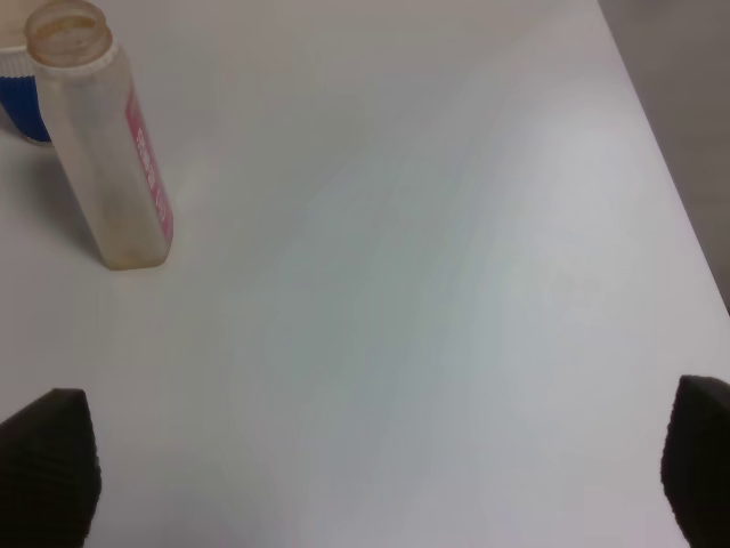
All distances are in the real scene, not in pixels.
<question>Measure the straight-line distance from the spot at pixel (x=565, y=102) to the spot at pixel (x=105, y=154). No need to be exact. Use a full sentence.</question>
<answer>The spot at pixel (x=565, y=102) and the spot at pixel (x=105, y=154) are 34 centimetres apart.</answer>
<question>Measure the straight-line distance from the spot at pixel (x=345, y=273) to the spot at pixel (x=325, y=193). No need to be exact. Use a full sentence.</question>
<answer>The spot at pixel (x=345, y=273) and the spot at pixel (x=325, y=193) are 7 centimetres apart.</answer>
<question>Measure the straight-line distance from the spot at pixel (x=46, y=158) to the spot at pixel (x=170, y=498). No need to be exact. Use a full sentence.</question>
<answer>The spot at pixel (x=46, y=158) and the spot at pixel (x=170, y=498) are 26 centimetres apart.</answer>
